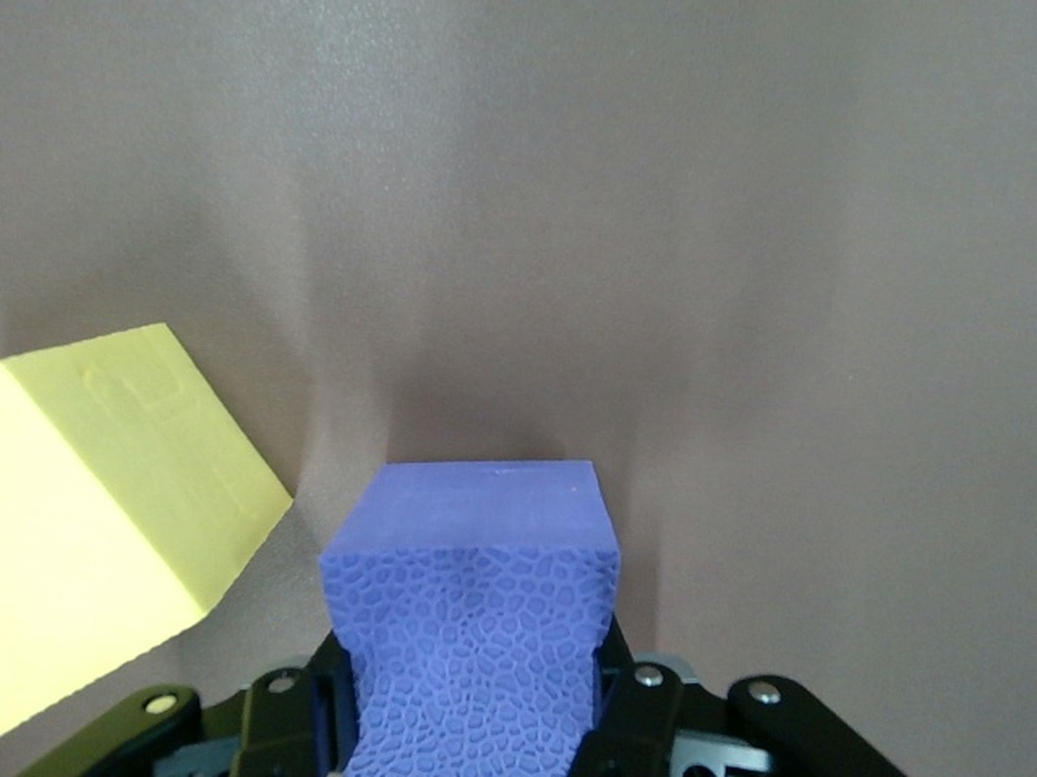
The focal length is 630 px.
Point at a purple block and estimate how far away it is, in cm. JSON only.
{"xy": [470, 573], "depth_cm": 11.9}
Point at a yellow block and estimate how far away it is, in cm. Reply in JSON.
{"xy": [138, 497], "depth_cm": 12.5}
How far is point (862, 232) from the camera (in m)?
0.171
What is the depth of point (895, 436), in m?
0.186
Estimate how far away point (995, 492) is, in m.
0.191
